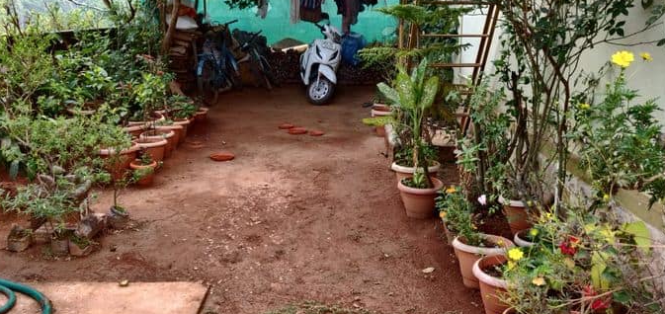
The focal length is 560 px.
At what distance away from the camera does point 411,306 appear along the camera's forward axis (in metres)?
2.82

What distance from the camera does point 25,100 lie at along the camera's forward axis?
4049 mm

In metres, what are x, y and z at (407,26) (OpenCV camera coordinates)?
(0.74, -1.29, 5.51)

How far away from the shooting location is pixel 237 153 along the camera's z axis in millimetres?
5746

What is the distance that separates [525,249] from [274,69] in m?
7.65

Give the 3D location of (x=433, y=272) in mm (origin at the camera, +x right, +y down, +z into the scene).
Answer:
(566, 645, 3159)

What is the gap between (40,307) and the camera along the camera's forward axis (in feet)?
8.98

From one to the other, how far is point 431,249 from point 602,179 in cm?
148

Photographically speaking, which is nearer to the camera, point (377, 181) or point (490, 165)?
point (490, 165)

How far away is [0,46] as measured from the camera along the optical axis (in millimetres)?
4015

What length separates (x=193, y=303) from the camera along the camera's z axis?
2811mm

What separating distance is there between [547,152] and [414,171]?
906 millimetres

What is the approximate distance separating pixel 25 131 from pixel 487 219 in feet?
9.68

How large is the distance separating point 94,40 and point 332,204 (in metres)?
3.52

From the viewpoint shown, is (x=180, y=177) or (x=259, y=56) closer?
(x=180, y=177)

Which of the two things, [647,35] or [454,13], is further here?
[454,13]

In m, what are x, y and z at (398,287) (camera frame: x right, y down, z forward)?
(0.35, 0.70, 3.01)

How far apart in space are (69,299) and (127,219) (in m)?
1.00

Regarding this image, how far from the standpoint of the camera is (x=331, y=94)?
8592 mm

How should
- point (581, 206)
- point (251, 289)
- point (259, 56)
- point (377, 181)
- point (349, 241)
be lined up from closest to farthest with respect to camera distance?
point (581, 206), point (251, 289), point (349, 241), point (377, 181), point (259, 56)

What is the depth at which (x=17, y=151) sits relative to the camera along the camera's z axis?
360cm

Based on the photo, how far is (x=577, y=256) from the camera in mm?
1990

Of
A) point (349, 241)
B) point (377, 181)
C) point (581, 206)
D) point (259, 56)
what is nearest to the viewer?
point (581, 206)
